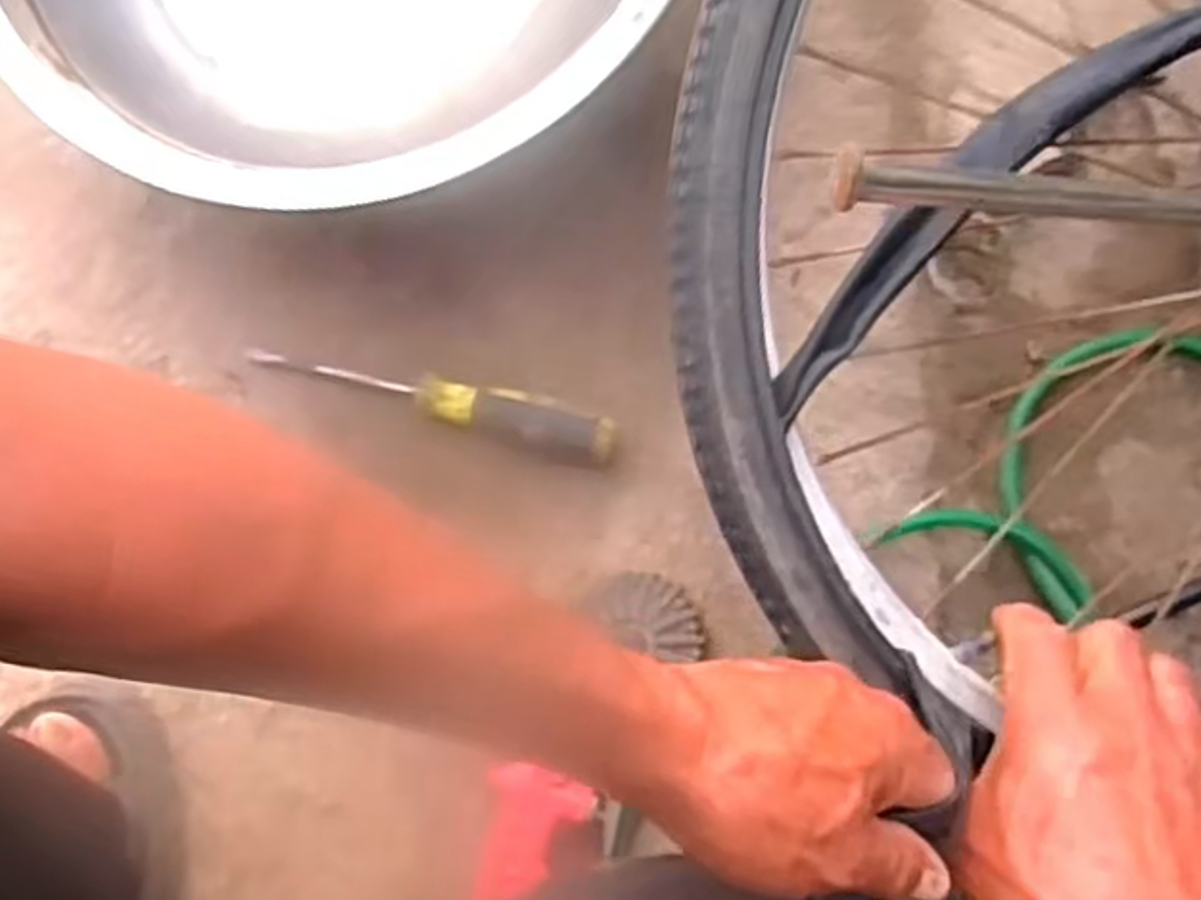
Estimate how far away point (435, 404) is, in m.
0.583
